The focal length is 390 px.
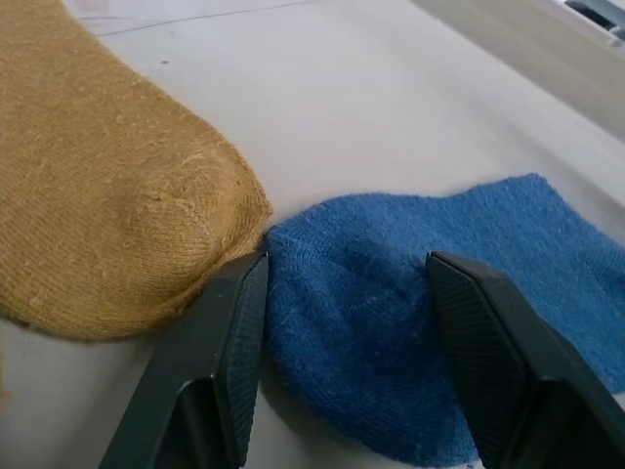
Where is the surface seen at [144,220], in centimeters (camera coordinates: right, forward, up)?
(-3.7, 8.4, 0.4)

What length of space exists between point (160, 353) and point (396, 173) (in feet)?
0.337

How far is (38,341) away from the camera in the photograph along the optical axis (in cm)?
7.6

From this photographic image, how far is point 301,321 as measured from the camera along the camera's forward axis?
93 mm

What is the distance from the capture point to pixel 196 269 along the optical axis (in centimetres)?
8.6

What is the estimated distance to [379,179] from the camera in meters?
0.133

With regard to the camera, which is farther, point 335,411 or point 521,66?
point 521,66

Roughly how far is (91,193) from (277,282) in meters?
0.050

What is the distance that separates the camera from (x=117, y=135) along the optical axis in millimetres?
108

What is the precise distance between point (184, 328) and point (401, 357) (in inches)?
2.00

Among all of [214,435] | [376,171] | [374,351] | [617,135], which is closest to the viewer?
[214,435]

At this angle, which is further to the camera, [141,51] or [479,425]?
[141,51]

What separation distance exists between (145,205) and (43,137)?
40mm

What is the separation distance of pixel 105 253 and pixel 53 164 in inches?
1.26

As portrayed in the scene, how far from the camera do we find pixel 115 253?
8.3 cm

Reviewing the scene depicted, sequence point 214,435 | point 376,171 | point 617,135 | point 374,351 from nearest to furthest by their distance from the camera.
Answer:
point 214,435 < point 374,351 < point 376,171 < point 617,135

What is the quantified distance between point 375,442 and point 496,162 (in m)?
0.136

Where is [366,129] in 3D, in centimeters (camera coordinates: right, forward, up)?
(2.2, 15.3, 4.2)

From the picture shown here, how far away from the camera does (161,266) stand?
8.2cm

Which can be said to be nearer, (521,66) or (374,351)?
(374,351)

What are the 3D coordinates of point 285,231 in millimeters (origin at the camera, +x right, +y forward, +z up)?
(-7, 108, 2)

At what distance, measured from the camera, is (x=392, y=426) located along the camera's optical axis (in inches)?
3.08

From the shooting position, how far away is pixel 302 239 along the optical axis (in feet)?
0.354
